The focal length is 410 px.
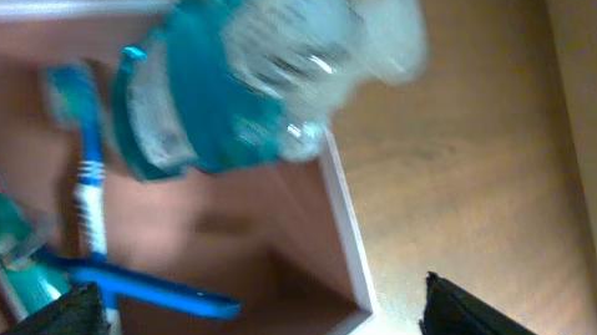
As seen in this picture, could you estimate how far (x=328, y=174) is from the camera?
0.769 ft

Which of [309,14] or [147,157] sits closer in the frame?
[309,14]

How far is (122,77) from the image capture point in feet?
0.718

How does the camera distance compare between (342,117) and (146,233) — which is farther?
(342,117)

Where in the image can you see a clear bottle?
[289, 31]

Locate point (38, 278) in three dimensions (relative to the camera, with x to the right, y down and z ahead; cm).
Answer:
(-13.1, 5.6, 19.4)

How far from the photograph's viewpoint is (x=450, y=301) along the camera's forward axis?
0.086 meters

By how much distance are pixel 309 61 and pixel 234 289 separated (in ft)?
0.691

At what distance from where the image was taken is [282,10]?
0.358 feet

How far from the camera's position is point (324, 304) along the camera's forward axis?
26.7cm

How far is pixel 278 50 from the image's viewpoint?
4.46 inches

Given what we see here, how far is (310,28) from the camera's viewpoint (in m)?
0.111

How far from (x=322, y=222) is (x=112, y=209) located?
5.01 inches

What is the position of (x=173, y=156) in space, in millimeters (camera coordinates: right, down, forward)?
(-59, -5, 188)

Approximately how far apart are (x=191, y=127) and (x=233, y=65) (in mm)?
41

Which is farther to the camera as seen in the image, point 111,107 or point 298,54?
point 111,107

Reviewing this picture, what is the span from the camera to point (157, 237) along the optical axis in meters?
0.253

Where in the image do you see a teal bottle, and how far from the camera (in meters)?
(198, 89), 0.151 meters

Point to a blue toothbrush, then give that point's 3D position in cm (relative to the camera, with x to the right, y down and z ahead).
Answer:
[90,177], at (-12.1, 0.6, 22.6)

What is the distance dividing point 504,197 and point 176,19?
510 millimetres
